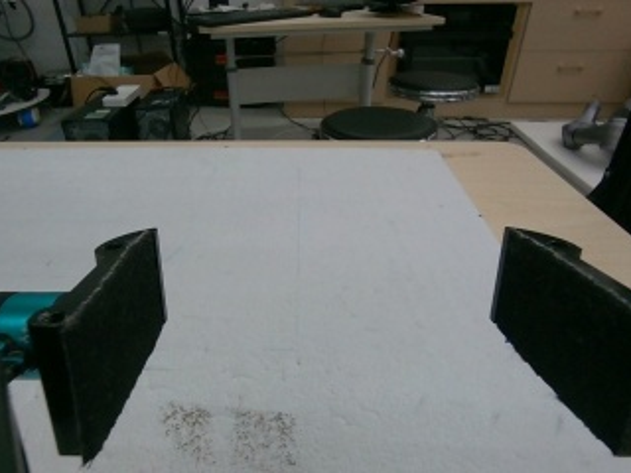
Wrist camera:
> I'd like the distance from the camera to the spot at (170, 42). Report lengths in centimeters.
roughly 272cm
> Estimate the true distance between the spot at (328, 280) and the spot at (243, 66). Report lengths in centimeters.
roughly 275cm
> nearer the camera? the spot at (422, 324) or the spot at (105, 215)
the spot at (422, 324)
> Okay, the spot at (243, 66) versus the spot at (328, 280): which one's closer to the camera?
the spot at (328, 280)
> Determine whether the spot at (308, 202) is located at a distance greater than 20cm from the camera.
yes
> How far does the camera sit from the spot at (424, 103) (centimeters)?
roughly 157cm
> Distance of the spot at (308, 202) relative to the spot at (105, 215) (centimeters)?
roughly 14cm
